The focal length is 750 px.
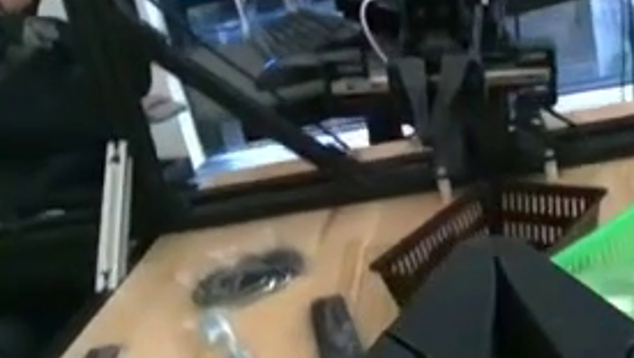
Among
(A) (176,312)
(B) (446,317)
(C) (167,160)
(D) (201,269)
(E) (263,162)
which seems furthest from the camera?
(E) (263,162)

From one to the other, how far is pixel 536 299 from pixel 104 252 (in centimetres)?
70.9

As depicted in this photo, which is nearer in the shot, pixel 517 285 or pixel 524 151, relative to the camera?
pixel 517 285

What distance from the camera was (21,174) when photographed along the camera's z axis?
5.285ft

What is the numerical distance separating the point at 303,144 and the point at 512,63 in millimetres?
274

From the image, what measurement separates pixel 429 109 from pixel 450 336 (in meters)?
0.490

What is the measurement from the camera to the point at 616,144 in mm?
735

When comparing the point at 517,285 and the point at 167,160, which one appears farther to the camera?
the point at 167,160

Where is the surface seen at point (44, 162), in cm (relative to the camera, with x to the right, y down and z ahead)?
(-54.3, -3.6, 162.9)

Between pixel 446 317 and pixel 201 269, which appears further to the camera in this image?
pixel 201 269

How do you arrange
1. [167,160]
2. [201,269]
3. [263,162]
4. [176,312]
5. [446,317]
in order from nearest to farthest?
[446,317] < [176,312] < [201,269] < [167,160] < [263,162]

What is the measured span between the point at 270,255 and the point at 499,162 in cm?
23.2

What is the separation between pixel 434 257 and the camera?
55.7 cm

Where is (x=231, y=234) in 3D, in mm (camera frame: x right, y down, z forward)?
(-81, 54, 783)

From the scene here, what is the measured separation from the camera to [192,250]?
2.510 ft

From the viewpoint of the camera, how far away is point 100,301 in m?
0.706

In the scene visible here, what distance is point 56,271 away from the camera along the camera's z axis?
873 millimetres

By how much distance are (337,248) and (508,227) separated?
162 millimetres

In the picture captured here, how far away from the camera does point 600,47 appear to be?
3.147 m

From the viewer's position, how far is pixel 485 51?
23.10 inches

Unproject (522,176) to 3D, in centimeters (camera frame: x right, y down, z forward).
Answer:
(20.3, -0.2, 72.2)

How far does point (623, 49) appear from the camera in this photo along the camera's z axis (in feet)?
10.262

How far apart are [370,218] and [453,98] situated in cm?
21.8
